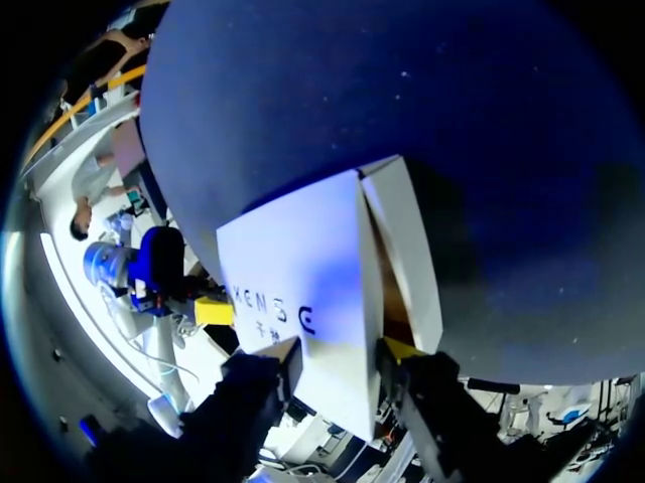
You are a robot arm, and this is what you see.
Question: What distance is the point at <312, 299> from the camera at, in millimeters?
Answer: 107 mm

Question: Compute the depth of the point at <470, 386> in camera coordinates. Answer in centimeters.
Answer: 63.5 cm

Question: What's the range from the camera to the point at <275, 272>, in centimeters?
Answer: 12.7 cm

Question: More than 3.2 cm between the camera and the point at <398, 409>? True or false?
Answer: true

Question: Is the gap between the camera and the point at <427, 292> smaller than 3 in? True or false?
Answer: false

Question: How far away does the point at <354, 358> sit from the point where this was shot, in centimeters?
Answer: 9.8 cm

